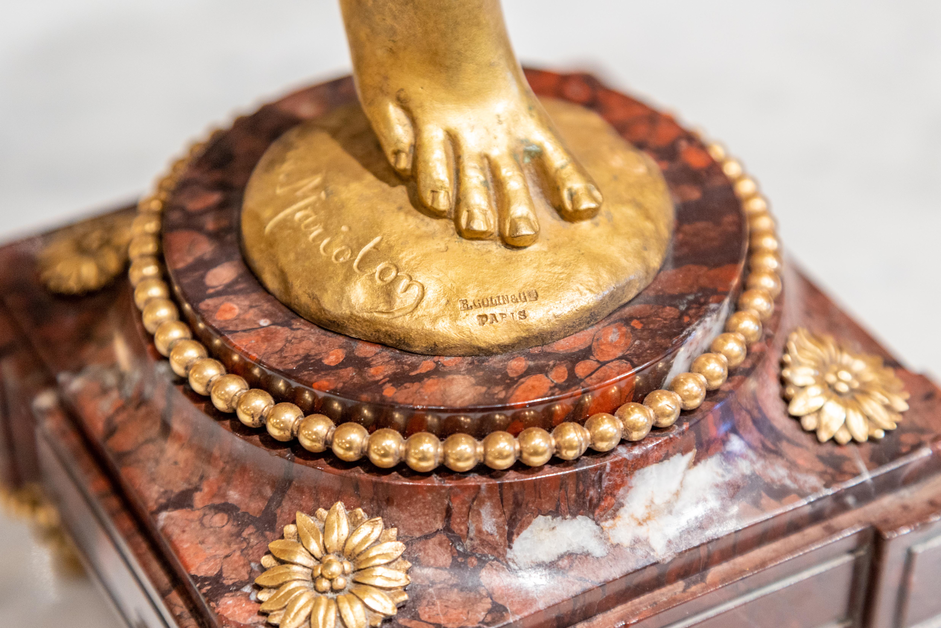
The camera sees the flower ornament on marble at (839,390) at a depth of 47.0 cm.
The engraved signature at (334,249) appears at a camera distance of 44.8 cm.
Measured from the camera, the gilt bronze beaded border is 42.5 cm away.
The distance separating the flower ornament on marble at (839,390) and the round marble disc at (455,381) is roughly 10.1 cm.
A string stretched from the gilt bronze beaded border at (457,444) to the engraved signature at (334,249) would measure 5.7 cm.
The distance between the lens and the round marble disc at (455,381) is 43.3 cm.
